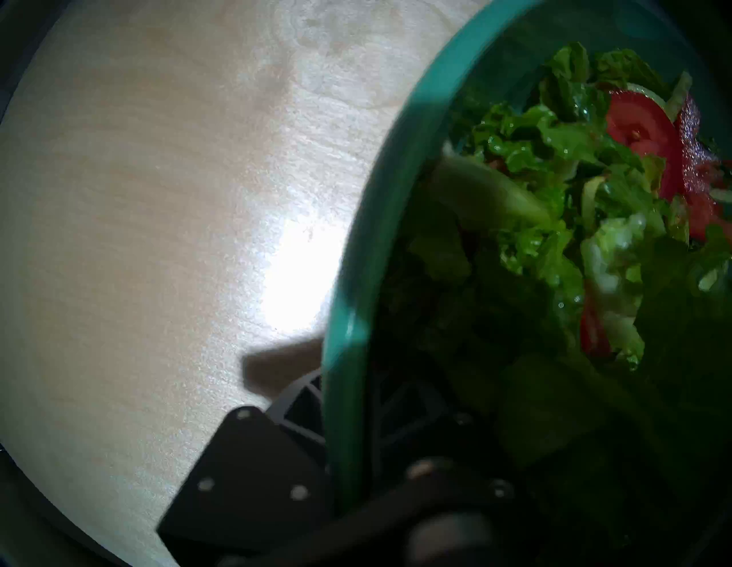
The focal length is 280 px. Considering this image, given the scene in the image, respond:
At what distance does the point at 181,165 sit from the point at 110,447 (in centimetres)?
17.3

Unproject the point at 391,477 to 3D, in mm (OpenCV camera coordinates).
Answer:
(7, 42, 55)

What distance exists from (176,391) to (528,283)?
0.538ft

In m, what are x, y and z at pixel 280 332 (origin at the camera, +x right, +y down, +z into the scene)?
(-0.037, 0.024, 0.129)

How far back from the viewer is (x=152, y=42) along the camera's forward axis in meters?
0.116

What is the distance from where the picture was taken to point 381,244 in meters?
0.061

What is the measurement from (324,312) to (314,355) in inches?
0.85

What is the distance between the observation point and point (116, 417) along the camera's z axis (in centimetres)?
13.3

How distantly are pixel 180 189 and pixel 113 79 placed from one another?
9.0cm

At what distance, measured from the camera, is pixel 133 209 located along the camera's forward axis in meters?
0.124

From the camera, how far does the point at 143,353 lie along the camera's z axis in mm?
130

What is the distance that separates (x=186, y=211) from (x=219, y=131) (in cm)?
4.1

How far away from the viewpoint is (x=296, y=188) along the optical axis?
0.403ft

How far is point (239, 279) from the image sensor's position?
127 mm

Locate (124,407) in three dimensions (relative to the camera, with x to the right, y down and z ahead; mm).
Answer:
(-132, 70, 133)

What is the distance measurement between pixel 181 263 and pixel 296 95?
0.095 m

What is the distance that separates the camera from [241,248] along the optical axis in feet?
0.411

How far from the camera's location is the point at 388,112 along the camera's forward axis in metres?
0.120
